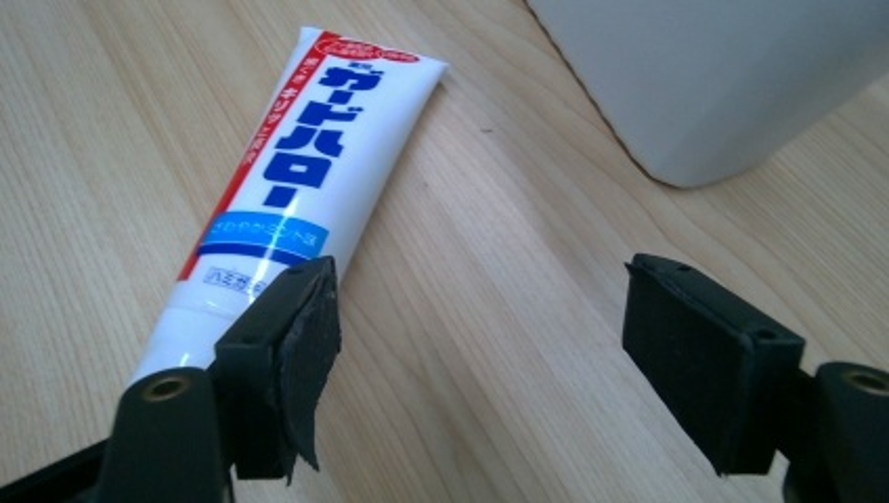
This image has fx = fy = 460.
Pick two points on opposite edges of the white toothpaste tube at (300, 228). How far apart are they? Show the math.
Physical size ≈ 4.2 cm
Edge pixels: (226, 191), (352, 254)
Apparent size = √((352 - 226)² + (254 - 191)²) = 141 px
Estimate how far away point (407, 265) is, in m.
0.161
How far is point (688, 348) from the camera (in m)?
0.076
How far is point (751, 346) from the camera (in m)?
0.064
